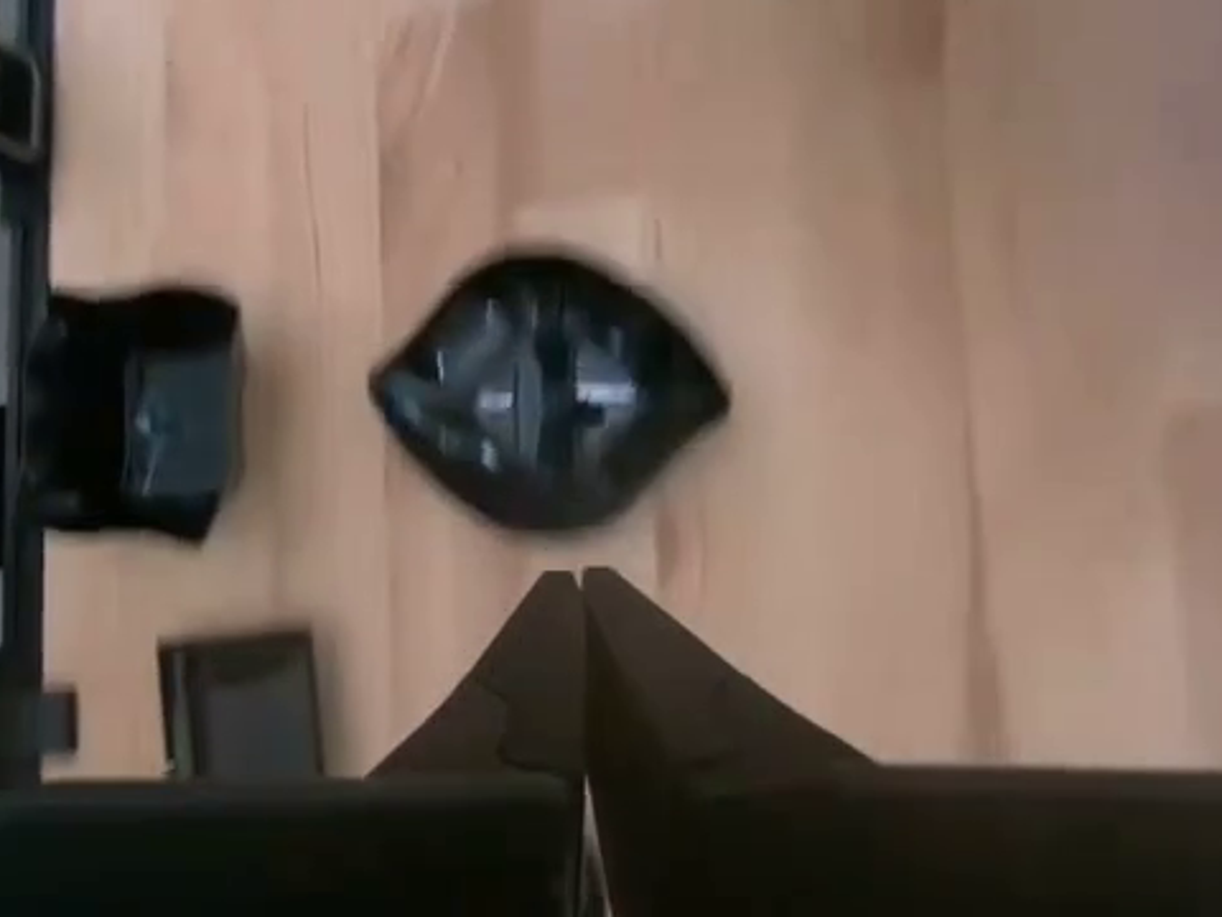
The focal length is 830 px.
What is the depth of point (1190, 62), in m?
0.228
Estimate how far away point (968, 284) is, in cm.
23.9
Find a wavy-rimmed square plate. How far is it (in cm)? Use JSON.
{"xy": [146, 413], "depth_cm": 30.2}
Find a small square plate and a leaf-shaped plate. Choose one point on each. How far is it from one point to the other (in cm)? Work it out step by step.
Small square plate: pixel (240, 694), depth: about 28.5 cm
Leaf-shaped plate: pixel (551, 421), depth: about 24.2 cm
Gap in the image plane: about 13.9 cm
Depth gap = 28.5 - 24.2 = 4.3 cm
Distance = sqrt(gap in the image plane^2 + depth gap^2) = sqrt(13.9^2 + 4.3^2) = 14.5 cm
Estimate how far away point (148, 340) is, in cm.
29.5
